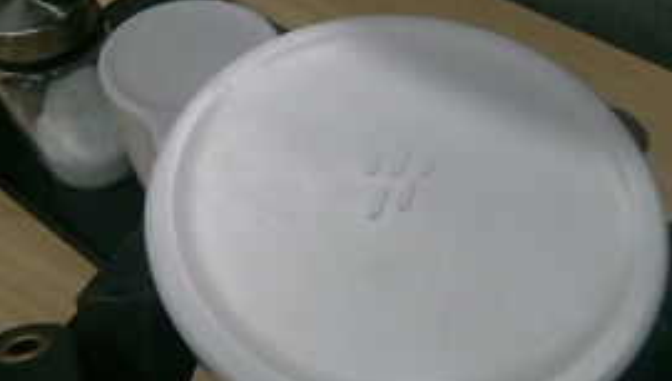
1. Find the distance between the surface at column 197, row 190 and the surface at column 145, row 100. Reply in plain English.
From the surface at column 197, row 190 to the surface at column 145, row 100 it is 104 mm.
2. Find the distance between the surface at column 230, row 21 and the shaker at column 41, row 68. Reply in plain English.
From the surface at column 230, row 21 to the shaker at column 41, row 68 it is 96 mm.
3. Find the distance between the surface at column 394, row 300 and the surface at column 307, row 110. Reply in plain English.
From the surface at column 394, row 300 to the surface at column 307, row 110 it is 29 mm.
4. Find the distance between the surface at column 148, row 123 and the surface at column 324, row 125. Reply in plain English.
From the surface at column 148, row 123 to the surface at column 324, row 125 it is 99 mm.
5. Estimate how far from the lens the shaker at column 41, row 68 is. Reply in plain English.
The distance between the lens and the shaker at column 41, row 68 is 224 mm.
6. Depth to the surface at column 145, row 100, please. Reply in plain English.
In camera coordinates, the surface at column 145, row 100 has a depth of 161 mm.
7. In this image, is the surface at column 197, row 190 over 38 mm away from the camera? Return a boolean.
true
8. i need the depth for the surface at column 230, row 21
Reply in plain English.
The estimated depth of the surface at column 230, row 21 from the camera is 186 mm.
